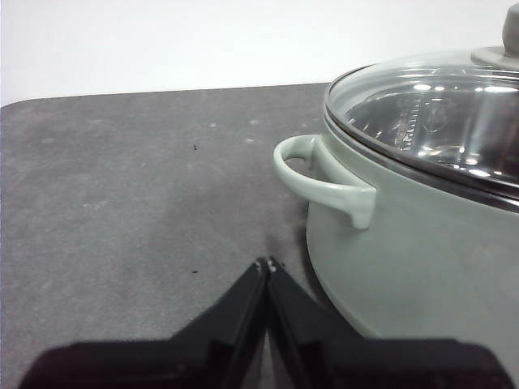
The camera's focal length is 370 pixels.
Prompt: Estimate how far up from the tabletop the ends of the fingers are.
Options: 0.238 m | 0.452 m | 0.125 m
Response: 0.125 m

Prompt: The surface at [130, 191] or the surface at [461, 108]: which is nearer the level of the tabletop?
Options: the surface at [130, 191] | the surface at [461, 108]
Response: the surface at [130, 191]

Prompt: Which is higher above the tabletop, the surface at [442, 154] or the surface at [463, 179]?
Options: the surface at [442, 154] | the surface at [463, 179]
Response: the surface at [463, 179]

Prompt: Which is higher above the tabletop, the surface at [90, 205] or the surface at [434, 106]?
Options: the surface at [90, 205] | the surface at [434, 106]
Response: the surface at [434, 106]

